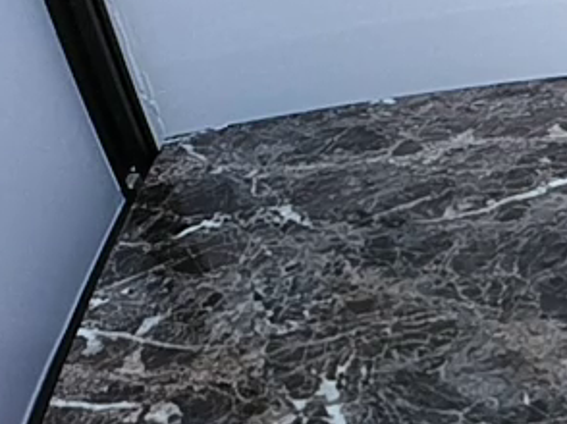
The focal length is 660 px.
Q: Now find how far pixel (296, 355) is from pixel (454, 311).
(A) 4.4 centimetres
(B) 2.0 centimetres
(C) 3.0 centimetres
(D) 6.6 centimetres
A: (D) 6.6 centimetres
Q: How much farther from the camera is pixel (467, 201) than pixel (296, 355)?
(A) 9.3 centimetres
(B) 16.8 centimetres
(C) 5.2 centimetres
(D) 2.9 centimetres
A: (C) 5.2 centimetres
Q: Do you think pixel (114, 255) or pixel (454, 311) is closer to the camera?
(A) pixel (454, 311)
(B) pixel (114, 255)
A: (A) pixel (454, 311)
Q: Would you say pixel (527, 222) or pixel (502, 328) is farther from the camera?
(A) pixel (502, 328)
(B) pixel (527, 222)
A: (B) pixel (527, 222)
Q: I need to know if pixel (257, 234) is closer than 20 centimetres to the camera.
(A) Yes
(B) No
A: (B) No
